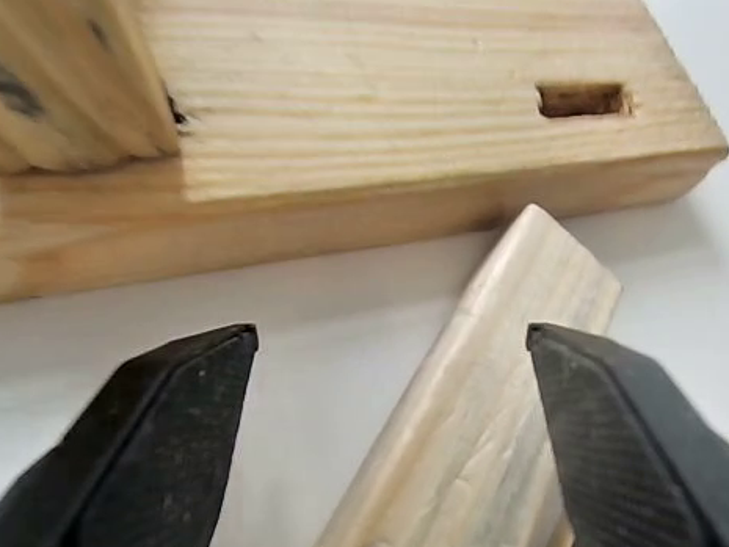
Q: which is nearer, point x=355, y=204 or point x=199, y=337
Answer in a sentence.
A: The closer one is point x=199, y=337.
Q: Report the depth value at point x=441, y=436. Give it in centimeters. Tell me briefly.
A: About 10.6 centimeters from the camera.
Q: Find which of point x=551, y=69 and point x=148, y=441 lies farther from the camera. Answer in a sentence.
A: Point x=551, y=69 is deeper.
